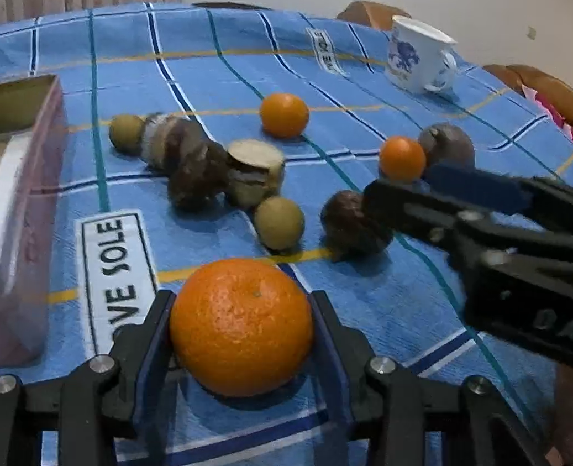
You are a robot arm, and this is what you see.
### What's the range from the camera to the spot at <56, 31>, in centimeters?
28.8

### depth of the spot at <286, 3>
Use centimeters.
213.2

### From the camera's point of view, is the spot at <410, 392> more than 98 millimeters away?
no

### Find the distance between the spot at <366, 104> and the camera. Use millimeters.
342

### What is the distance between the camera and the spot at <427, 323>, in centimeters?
15.2

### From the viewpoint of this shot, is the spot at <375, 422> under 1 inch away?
no

